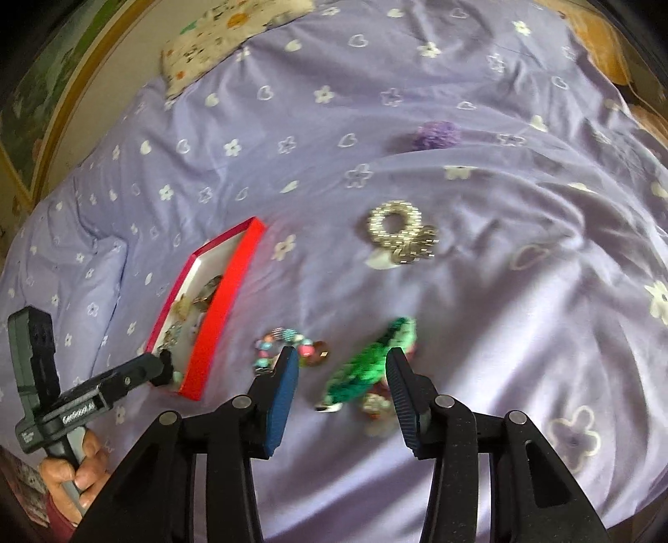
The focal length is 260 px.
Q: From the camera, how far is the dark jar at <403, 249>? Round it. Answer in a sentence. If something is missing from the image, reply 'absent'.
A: absent
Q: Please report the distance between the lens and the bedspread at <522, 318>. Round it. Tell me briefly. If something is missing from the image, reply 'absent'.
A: Somewhere near 13 centimetres.
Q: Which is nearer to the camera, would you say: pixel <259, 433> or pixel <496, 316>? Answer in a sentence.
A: I'd say pixel <259, 433>.
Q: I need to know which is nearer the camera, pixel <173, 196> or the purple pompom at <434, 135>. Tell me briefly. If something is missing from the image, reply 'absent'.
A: Should be the purple pompom at <434, 135>.
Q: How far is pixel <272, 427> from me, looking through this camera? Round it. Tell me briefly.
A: Around 7 centimetres.
